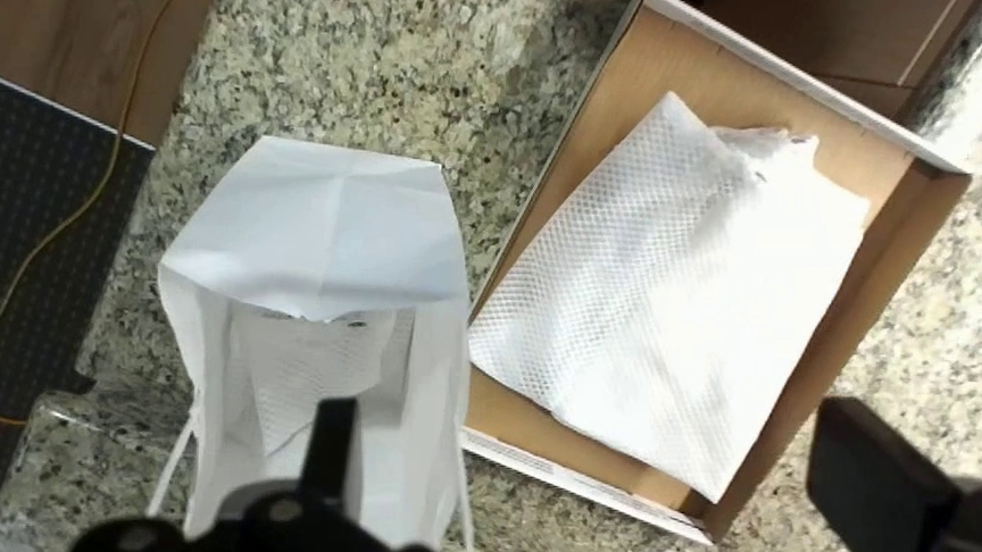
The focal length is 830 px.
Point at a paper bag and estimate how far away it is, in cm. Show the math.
Location: (322, 231)
Edge pixels: (175, 340), (468, 355)
Apparent span = √((468 − 175)² + (355 − 340)²) = 293 px
True span ≈ 13.8 cm
Distance from the camera = focal length × true span / apparent span = 830 × 13.8 / 293 = 39.1 cm
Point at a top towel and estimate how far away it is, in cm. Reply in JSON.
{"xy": [668, 293], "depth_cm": 69.0}
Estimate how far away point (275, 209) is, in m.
0.427
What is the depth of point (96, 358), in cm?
72.5
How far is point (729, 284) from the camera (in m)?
0.686
